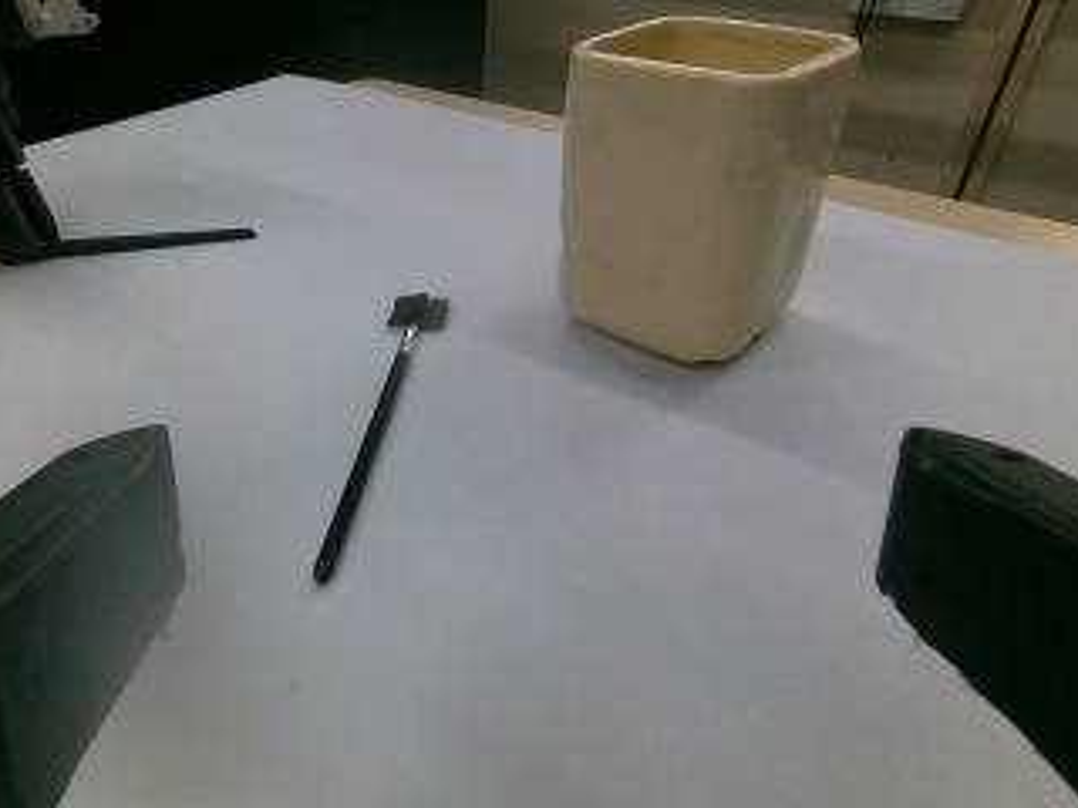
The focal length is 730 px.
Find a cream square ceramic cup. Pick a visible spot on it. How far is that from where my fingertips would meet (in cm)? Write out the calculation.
Where the fingertips would meet: at (521, 444), depth ~ 11.2 cm
Cream square ceramic cup: at (705, 109), depth ~ 22.7 cm
Forward = object depth - fingertip depth = 22.7 - 11.2 = 11.5 cm
Right of the fingertips ~ 6.7 cm
Down from the fingertips ~ -9.8 cm
Straight-line distance = sqrt(forward**2 + right**2 + down**2) = sqrt(11.5**2 + 6.7**2 + (-9.8)**2) = 16.5 cm
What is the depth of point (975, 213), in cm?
44.1
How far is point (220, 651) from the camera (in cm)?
19.2
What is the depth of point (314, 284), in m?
0.35
